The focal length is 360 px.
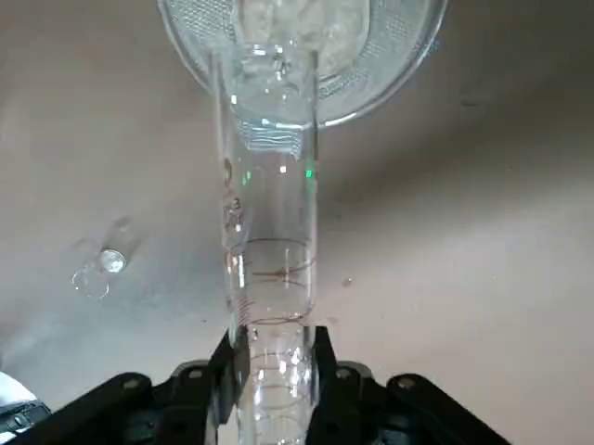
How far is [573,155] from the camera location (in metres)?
0.380

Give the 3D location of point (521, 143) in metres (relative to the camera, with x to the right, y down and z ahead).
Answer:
(0.234, -0.089, 0.375)

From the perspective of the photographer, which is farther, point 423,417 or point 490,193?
point 490,193

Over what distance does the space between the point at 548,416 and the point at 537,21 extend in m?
0.544

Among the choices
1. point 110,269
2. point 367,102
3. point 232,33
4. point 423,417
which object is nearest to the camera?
point 423,417

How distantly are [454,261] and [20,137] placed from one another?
1.644 ft

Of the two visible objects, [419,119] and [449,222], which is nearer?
[419,119]

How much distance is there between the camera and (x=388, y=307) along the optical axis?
460 millimetres

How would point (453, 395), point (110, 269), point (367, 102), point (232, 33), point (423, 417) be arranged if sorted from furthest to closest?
point (453, 395), point (110, 269), point (367, 102), point (232, 33), point (423, 417)

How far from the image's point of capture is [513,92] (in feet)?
1.164

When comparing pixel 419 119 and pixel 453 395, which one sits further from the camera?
pixel 453 395

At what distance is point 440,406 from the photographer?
0.309 feet

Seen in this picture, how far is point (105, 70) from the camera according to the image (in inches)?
13.69

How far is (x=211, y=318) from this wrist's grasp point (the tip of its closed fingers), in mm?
335

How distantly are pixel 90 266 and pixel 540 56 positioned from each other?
1.764ft

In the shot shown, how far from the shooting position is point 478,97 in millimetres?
357

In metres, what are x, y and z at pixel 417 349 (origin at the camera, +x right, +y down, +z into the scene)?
(0.161, 0.165, 0.487)

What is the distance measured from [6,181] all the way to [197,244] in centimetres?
21.6

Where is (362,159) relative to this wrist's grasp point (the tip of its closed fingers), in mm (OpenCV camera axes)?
(76, -123, 227)

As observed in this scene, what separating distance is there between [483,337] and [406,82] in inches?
13.72

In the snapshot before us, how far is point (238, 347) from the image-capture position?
0.406ft

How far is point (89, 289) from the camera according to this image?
0.450m

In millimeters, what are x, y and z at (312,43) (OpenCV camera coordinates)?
(12, -169, 327)

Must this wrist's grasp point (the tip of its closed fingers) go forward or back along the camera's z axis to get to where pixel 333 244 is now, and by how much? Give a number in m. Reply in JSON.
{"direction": "forward", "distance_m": 0.268}

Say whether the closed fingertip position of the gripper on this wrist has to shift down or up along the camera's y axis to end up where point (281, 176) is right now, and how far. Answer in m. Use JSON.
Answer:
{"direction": "up", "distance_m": 0.065}

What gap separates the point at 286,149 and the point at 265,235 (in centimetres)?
2.5

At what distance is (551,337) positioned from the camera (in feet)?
1.574
